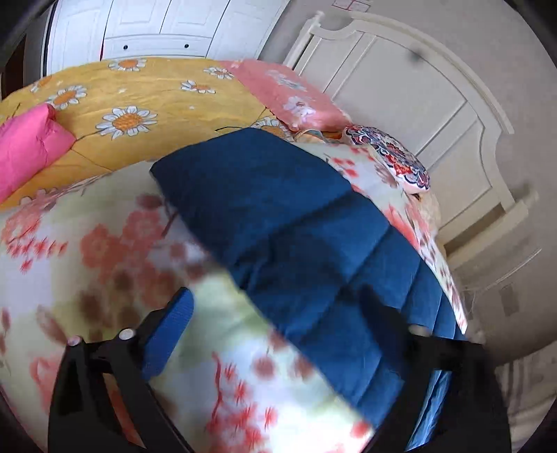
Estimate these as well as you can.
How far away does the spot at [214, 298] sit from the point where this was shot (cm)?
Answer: About 10.6 cm
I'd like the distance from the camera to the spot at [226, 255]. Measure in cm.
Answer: About 11.8 cm
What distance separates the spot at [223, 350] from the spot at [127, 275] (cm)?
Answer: About 6.4 cm
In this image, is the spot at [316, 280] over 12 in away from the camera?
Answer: No
